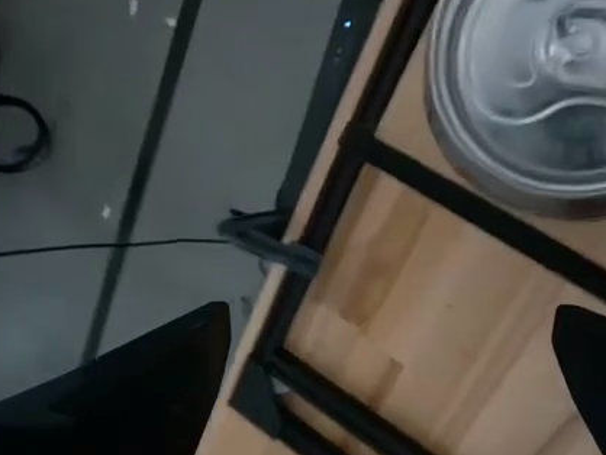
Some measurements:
Input: How far is the silver can beyond where the jaws currently end, along the gripper axis, in cm? Leave out the unit.
Output: 10
Input: Does the silver can lie left or right of the jaws?
Output: right
